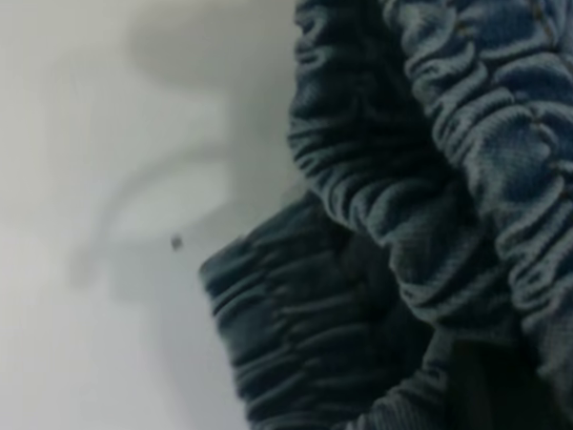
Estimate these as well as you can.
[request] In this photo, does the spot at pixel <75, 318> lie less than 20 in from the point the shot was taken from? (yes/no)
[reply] yes
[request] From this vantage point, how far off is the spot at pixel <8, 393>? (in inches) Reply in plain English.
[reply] Maybe 12.7 in.
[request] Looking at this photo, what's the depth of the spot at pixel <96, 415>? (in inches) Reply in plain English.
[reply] The camera is 12.7 in from the spot at pixel <96, 415>.
